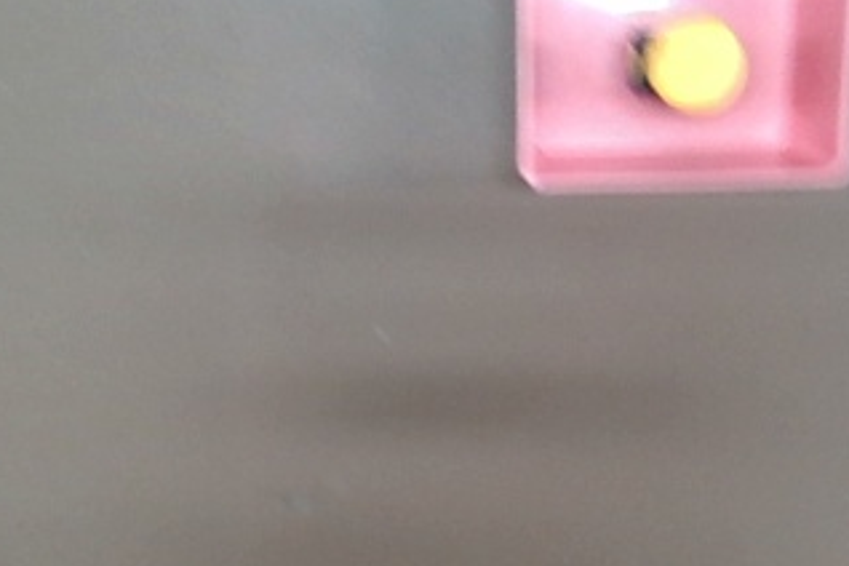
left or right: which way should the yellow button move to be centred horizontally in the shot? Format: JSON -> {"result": "left"}
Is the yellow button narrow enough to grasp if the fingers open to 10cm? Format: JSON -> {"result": true}
